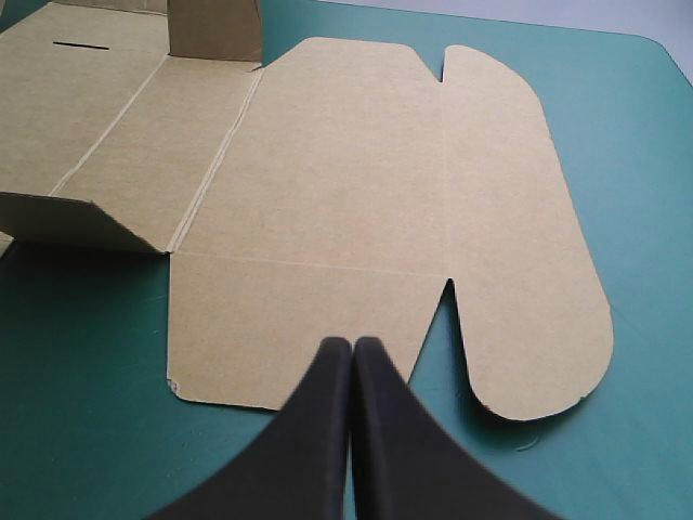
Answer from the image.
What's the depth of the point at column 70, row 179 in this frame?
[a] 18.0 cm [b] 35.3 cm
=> b
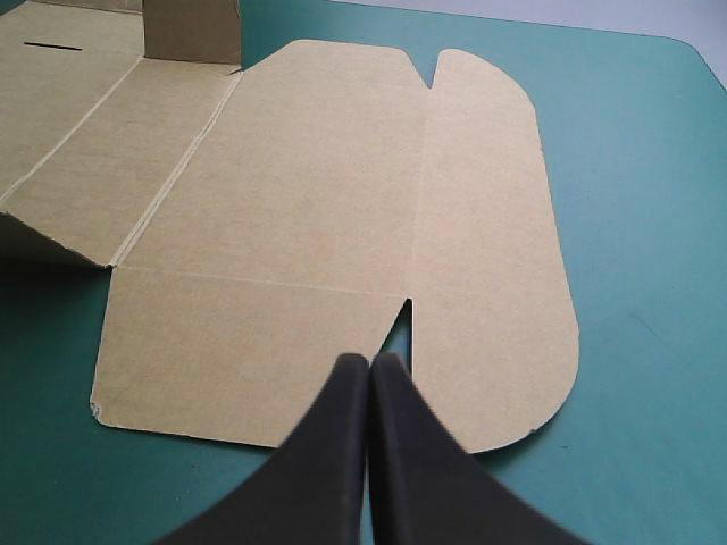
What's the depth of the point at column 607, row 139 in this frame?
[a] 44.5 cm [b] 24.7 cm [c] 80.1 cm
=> a
